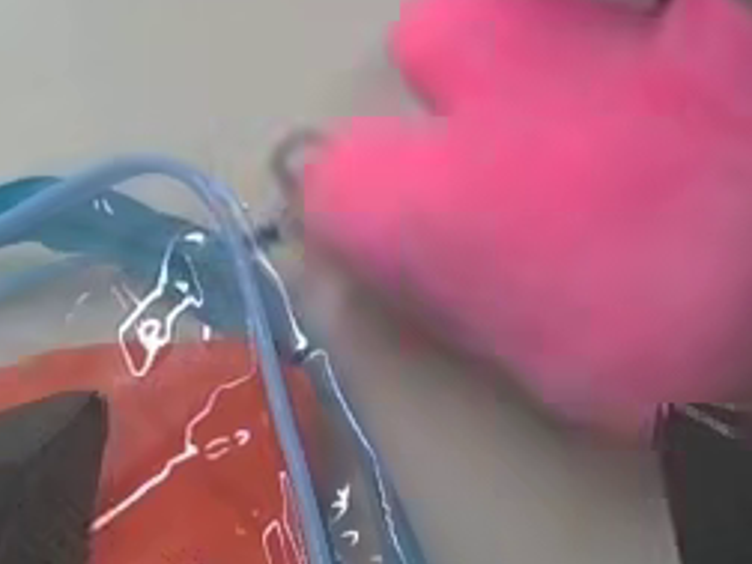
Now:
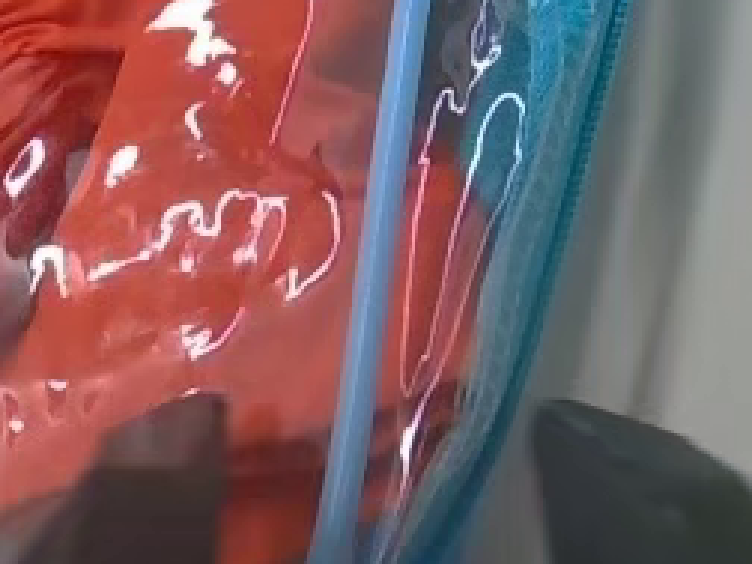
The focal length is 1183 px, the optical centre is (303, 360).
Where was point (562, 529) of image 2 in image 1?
on the gripper
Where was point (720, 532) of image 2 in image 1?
on the gripper
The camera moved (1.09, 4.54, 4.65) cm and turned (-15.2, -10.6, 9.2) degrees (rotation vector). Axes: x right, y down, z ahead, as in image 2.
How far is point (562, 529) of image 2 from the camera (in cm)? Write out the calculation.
In image 1: it moves with the camera, so can't triangulate
Depth ≈ 8.8 cm
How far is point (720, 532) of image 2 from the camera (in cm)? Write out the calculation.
In image 1: it moves with the camera, so can't triangulate
Depth ≈ 7.3 cm
